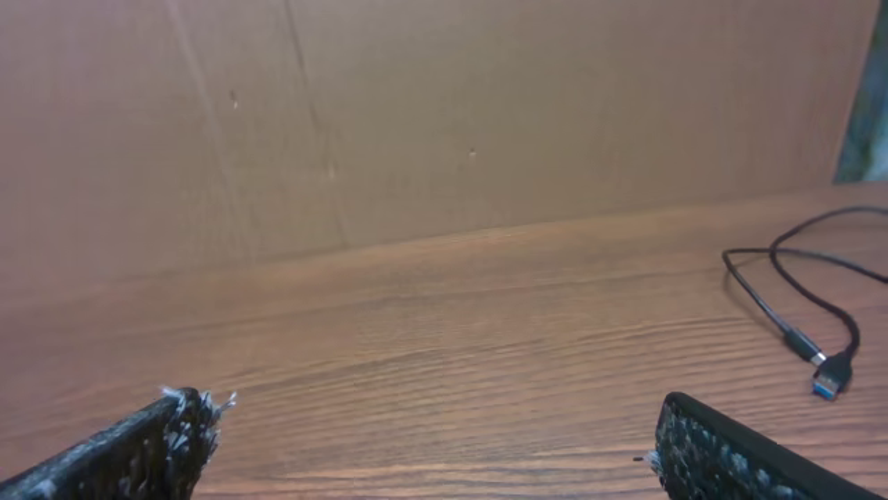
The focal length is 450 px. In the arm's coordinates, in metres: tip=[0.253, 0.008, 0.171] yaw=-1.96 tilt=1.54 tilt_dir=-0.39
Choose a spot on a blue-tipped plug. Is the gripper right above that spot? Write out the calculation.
Blue-tipped plug: at (830, 374)
Where the gripper would land: below the picture
Offset right in the picture ≈ 0.241 m
Offset up in the picture ≈ 0.165 m
Picture right, in the arm's axes = (cos(yaw), sin(yaw)) = (cos(-1.96), sin(-1.96)) = (-0.379, -0.925)
Picture up, in the arm's axes = (-sin(yaw), cos(yaw)) = (0.925, -0.379)
Move = offset right × picture right + offset up × picture up = 0.241 × (-0.379, -0.925) + 0.165 × (0.925, -0.379) = (0.061, -0.285) m
Goal = tip + move = (0.253, 0.008) + (0.061, -0.285) = (0.314, -0.277) m
Length of the move = √(0.061² + (-0.285)²) = 0.291 m
Lined up (within 0.02 m)? 0.291 ≥ 0.02, so no
